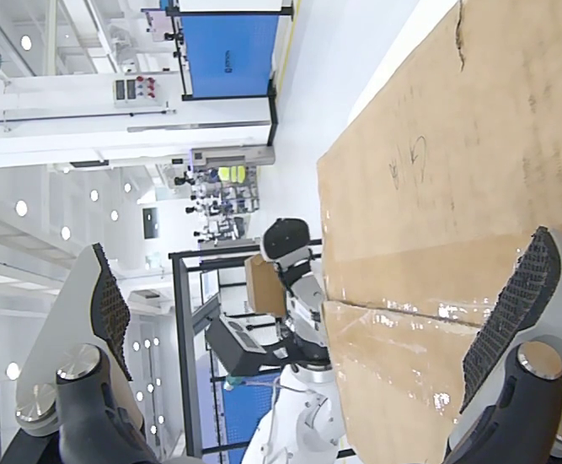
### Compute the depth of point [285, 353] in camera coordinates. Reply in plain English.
In camera coordinates, point [285, 353] has a depth of 18.6 inches.

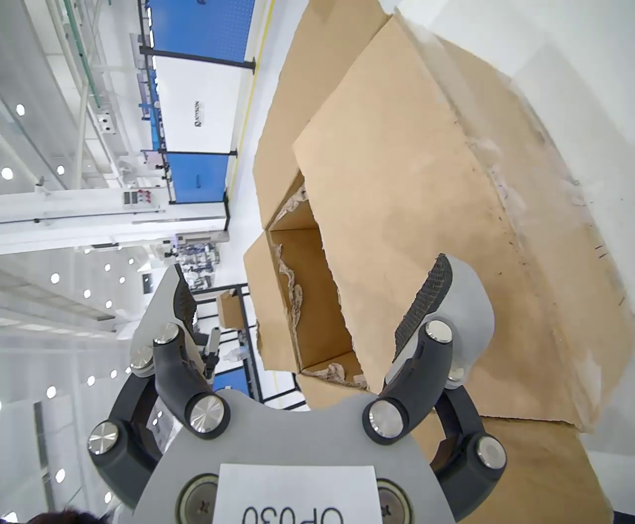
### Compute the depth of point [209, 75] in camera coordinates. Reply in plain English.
In camera coordinates, point [209, 75] has a depth of 99.0 inches.

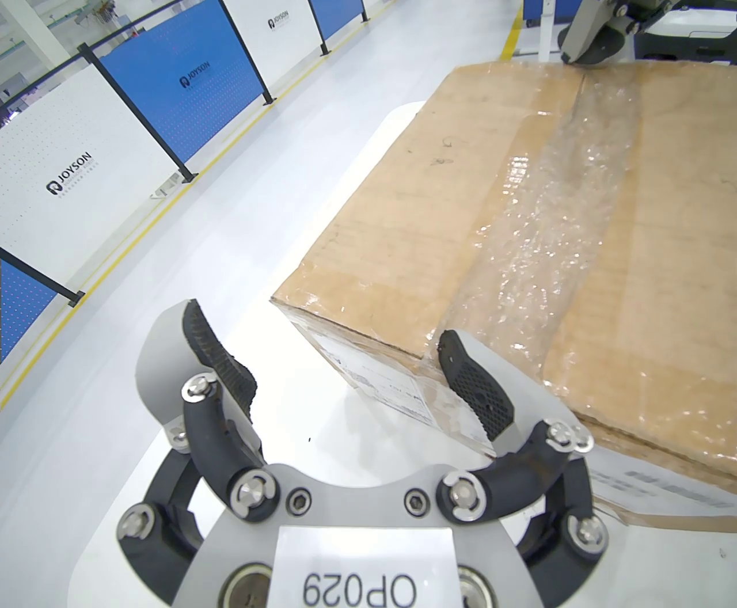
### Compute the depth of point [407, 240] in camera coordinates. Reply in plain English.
In camera coordinates, point [407, 240] has a depth of 5.9 inches.

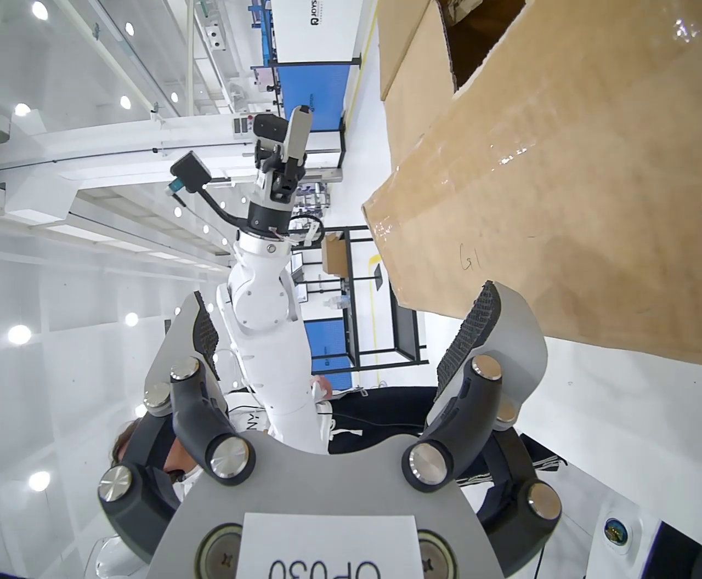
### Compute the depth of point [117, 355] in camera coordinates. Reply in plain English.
In camera coordinates, point [117, 355] has a depth of 170.3 inches.

